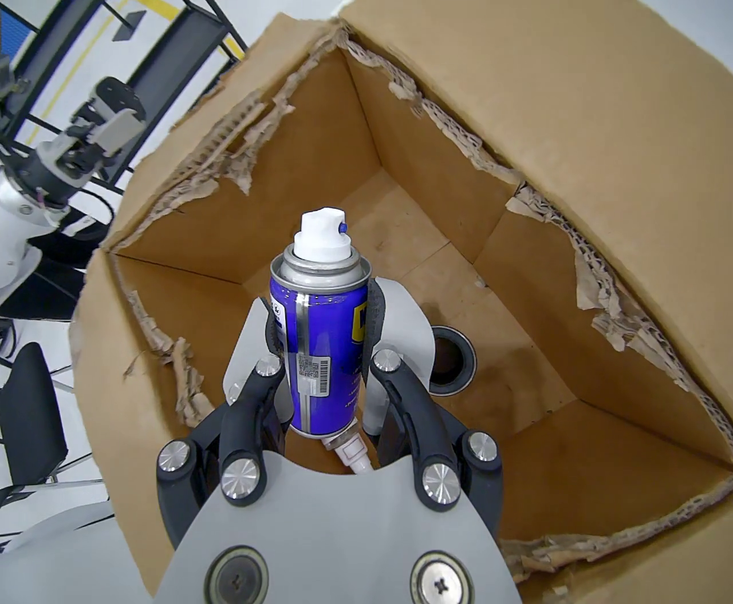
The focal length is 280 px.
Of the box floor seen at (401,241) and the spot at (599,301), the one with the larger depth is the box floor seen at (401,241).
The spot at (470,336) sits 258 millimeters from the camera.
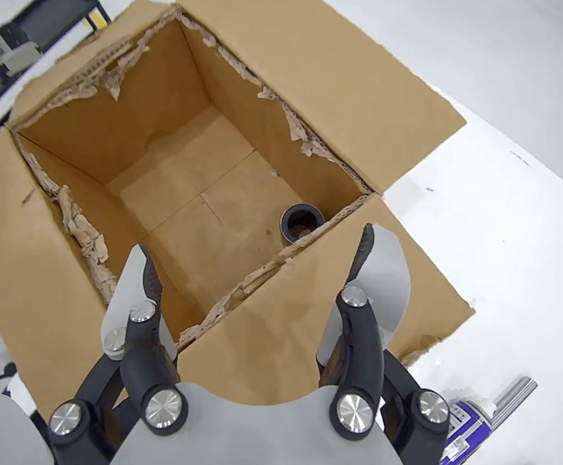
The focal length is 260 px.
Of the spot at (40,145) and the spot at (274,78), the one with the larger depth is the spot at (40,145).
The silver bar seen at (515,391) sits 309 millimeters from the camera.
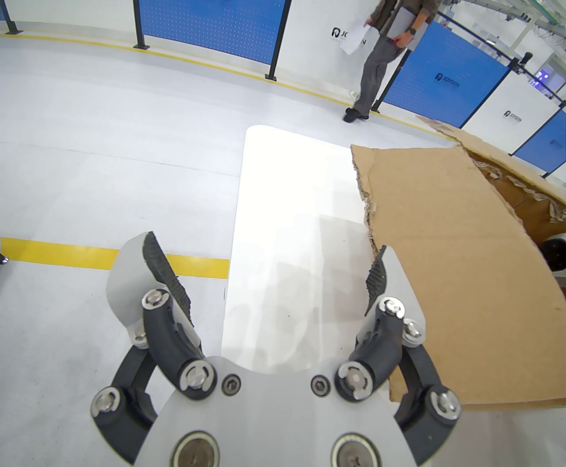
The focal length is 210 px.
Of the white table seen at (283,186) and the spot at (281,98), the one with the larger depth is the spot at (281,98).
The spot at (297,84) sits 2491 millimeters from the camera.
